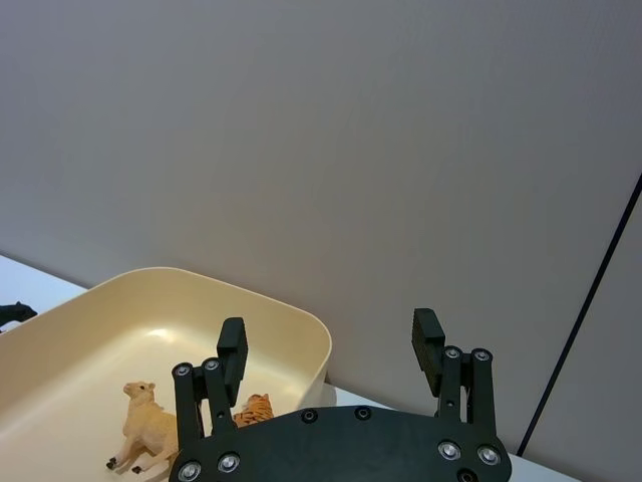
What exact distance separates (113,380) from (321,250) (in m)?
0.241

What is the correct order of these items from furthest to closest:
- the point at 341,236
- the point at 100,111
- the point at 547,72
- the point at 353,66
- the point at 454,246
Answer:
the point at 100,111 → the point at 341,236 → the point at 454,246 → the point at 353,66 → the point at 547,72

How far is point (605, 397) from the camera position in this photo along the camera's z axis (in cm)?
29.3

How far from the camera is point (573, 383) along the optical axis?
11.77 inches

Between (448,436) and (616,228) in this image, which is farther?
(616,228)

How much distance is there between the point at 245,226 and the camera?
374mm

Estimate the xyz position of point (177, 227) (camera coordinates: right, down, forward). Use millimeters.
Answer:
(-149, -15, 413)

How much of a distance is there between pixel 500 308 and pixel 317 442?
23.8 cm

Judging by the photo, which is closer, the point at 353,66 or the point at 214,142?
the point at 353,66

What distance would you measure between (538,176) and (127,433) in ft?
1.193

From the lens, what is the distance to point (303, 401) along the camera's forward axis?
0.287 metres

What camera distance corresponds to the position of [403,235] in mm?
308

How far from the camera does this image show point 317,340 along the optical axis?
0.369 m

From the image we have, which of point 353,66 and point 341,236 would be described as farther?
point 341,236

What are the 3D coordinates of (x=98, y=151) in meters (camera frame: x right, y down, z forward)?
(-0.233, -0.095, 0.413)

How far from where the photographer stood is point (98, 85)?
1.232ft

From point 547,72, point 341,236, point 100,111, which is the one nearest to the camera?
point 547,72

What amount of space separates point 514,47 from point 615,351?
21.8cm

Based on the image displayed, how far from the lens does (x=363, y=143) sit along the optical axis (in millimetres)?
292

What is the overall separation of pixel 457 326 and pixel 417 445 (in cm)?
23.5

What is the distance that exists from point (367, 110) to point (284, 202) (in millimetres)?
108

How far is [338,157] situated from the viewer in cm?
30.4

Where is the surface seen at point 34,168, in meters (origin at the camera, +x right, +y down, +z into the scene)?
(-0.340, -0.087, 0.466)
